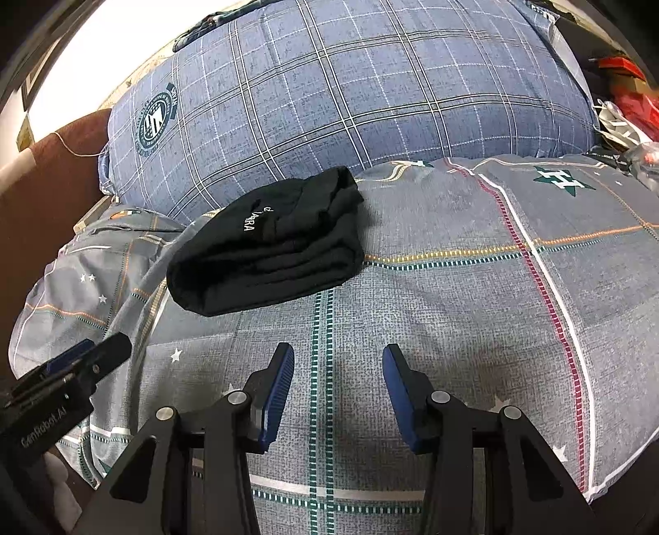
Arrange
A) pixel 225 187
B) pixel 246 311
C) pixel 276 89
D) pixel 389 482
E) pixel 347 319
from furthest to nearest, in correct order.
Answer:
pixel 225 187
pixel 276 89
pixel 246 311
pixel 347 319
pixel 389 482

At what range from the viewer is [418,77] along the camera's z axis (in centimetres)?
32.0

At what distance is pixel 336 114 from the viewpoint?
36.7 cm

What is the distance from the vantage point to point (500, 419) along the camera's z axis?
0.061 metres

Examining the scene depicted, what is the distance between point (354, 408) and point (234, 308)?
137mm

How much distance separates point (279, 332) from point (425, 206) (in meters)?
0.192

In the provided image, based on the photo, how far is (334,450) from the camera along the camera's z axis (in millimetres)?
124

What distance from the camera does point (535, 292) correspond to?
0.144 metres

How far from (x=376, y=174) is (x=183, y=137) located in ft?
1.312

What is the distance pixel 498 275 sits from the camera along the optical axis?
16.5 cm

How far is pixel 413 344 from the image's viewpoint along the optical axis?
0.151 m

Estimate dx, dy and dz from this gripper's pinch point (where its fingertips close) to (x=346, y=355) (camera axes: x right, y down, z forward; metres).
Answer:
(0.006, 0.012, 0.034)

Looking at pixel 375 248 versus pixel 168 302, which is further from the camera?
pixel 168 302

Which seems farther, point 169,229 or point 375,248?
point 169,229

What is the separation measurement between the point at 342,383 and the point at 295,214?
5.22 inches

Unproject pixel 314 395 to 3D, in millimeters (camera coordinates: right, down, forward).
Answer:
(-14, 73, 150)

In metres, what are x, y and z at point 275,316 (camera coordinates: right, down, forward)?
(-0.050, 0.028, 0.203)

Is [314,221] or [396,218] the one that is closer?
[314,221]

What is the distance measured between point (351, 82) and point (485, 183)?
289 millimetres

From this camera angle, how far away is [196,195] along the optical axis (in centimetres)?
44.5

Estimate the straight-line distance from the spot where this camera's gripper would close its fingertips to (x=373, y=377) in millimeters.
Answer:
37

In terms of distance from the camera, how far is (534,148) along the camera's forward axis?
34.4 cm

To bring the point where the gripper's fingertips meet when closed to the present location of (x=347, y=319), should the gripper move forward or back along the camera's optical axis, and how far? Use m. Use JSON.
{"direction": "forward", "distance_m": 0.052}

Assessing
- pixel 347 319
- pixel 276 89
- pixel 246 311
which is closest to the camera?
pixel 347 319

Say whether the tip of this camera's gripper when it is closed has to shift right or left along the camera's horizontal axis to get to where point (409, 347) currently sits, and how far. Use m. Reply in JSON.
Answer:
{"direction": "right", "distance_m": 0.045}

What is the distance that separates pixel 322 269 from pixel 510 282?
148mm

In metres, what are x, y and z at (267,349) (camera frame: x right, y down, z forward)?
(-0.052, 0.051, 0.182)
